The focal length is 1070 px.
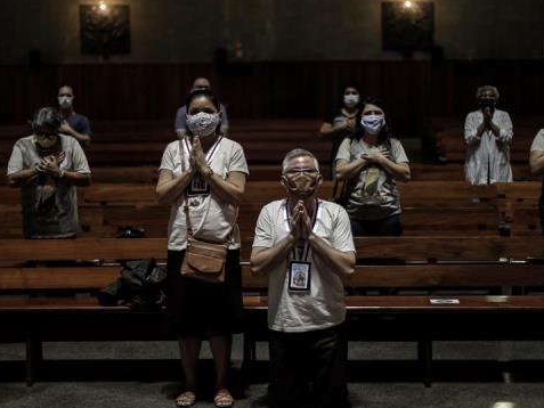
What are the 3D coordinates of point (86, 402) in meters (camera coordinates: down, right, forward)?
(1.07, -1.00, 5.78)

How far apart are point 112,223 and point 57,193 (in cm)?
159

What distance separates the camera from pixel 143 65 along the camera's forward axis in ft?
58.6

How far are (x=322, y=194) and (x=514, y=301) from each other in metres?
2.94

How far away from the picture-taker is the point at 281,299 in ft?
18.0

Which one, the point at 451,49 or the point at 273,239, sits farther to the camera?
the point at 451,49

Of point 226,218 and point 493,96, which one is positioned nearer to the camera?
point 226,218

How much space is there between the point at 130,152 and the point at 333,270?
7612 mm

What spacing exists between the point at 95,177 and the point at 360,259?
4.61m

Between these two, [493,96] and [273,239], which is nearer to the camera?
[273,239]

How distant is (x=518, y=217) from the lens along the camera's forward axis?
8.39m

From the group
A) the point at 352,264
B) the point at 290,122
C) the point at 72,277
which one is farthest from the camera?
the point at 290,122

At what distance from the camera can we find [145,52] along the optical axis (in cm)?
1802

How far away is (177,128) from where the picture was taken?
979 centimetres

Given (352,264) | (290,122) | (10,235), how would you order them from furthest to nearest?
1. (290,122)
2. (10,235)
3. (352,264)

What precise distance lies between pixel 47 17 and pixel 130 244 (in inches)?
471

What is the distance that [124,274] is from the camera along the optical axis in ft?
19.9

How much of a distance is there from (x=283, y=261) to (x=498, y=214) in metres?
3.36

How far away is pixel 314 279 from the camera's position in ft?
17.9

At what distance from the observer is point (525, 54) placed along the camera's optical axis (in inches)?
701

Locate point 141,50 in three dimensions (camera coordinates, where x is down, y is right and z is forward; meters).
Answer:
(-2.57, -2.17, 17.99)

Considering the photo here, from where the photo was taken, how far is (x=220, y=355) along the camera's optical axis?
5.68 meters

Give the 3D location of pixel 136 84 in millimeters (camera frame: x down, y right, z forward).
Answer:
(-1984, -2259, 17904)
